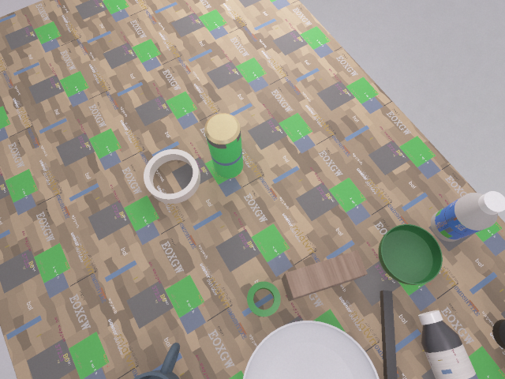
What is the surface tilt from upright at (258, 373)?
approximately 64 deg
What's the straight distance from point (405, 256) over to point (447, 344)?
approximately 139 mm
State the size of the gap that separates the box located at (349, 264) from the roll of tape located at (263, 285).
approximately 11 mm
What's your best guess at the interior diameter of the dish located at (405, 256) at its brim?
approximately 92 mm
